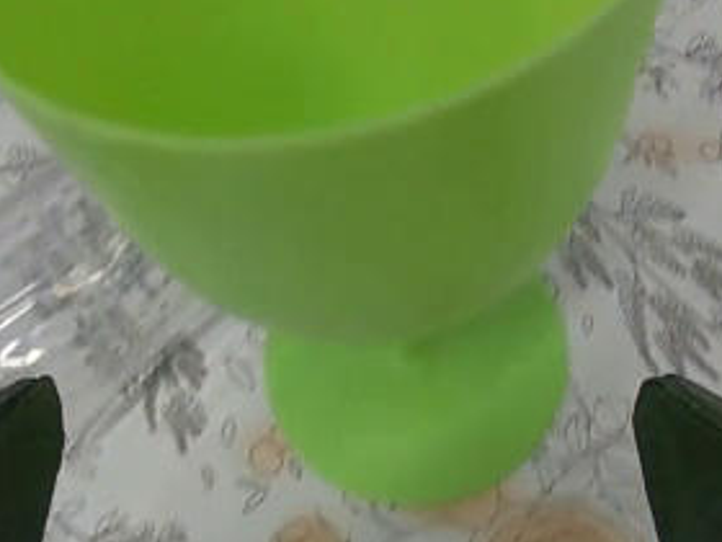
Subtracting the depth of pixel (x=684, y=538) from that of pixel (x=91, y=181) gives -2.6 centimetres.
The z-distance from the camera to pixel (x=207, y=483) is 24.4 centimetres.
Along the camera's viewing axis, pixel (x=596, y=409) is 24.1 centimetres out.
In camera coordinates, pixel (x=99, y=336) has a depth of 26.4 centimetres.
